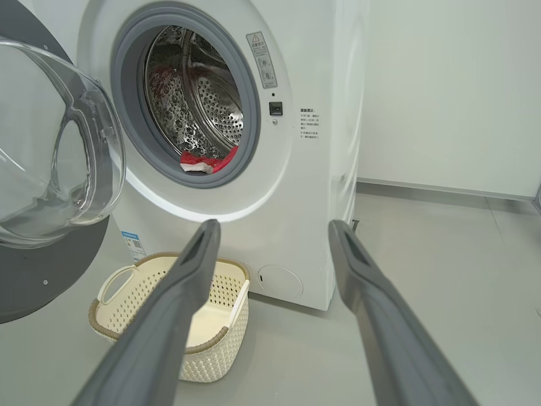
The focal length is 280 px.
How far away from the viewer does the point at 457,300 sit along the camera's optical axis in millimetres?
650

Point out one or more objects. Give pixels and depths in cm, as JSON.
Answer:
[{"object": "machine", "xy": [308, 186], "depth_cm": 47.8}]

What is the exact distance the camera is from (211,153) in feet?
2.15

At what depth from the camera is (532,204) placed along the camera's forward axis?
908 mm

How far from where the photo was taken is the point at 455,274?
72.8cm

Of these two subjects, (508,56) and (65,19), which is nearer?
(65,19)

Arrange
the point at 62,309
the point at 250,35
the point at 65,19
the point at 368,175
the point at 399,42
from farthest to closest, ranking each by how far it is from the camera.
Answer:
the point at 368,175, the point at 399,42, the point at 62,309, the point at 65,19, the point at 250,35

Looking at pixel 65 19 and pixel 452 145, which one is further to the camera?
pixel 452 145

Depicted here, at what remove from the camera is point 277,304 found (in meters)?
0.67

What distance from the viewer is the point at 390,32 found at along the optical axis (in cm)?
82.4

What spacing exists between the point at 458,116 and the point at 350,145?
45.4 cm

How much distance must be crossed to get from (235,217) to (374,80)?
2.146 ft

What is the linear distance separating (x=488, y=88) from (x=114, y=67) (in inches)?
37.40

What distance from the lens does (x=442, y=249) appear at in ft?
2.69

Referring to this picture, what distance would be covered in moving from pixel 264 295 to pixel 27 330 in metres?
0.59

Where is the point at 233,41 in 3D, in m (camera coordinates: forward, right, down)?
(0.433, -0.057, -0.242)

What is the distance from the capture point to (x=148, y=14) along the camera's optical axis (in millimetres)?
463

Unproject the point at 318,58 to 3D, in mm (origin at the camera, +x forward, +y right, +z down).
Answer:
(386, 64, -192)
